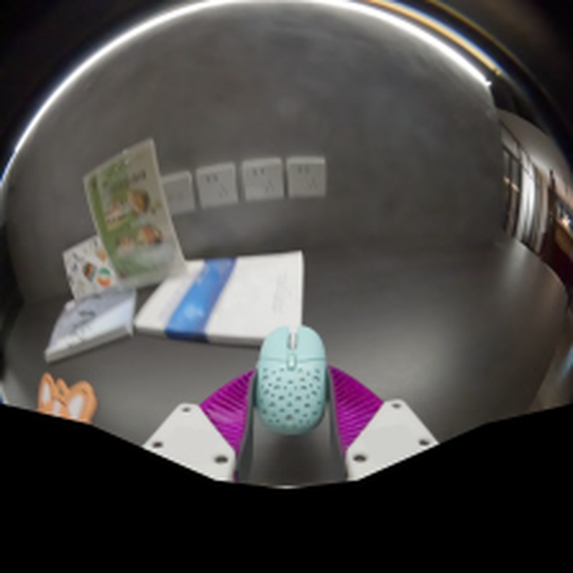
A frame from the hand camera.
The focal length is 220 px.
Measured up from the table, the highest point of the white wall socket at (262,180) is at 22.4cm.
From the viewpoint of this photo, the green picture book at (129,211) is 36.7cm away.
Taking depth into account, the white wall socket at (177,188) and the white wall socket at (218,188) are 9.8cm apart.
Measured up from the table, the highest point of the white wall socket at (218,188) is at 22.7cm.
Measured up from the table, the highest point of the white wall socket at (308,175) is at 23.1cm.
